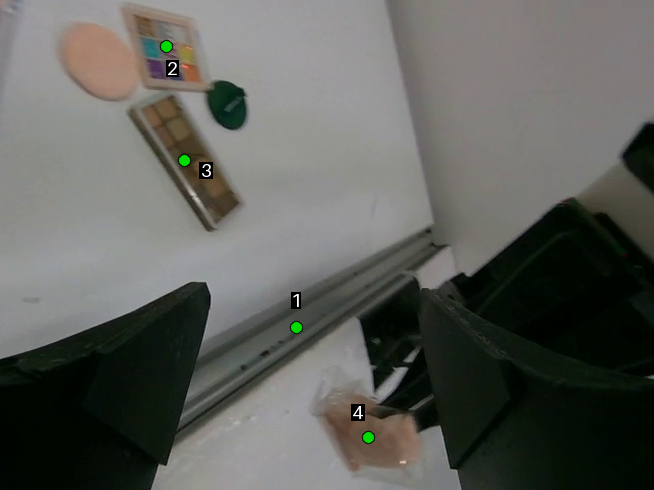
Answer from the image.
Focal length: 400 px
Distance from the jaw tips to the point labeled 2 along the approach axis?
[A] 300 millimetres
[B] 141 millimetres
[A]
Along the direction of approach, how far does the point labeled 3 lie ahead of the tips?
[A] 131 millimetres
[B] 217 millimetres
[B]
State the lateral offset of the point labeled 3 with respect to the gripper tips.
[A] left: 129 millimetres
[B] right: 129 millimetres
[A]
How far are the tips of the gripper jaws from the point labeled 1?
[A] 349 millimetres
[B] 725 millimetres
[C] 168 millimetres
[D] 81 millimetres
[A]
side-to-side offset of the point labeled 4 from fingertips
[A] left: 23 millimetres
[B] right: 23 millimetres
[B]
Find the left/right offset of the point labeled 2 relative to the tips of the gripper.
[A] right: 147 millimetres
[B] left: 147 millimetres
[B]
